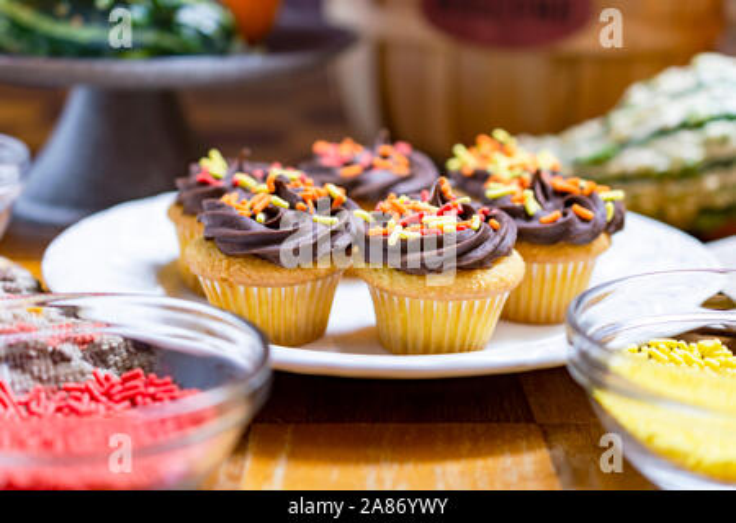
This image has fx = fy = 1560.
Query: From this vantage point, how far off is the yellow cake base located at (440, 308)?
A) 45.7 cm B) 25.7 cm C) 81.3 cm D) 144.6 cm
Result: A
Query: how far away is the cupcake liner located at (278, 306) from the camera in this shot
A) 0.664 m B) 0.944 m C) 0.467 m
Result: C
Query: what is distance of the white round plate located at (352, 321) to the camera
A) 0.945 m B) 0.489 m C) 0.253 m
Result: B
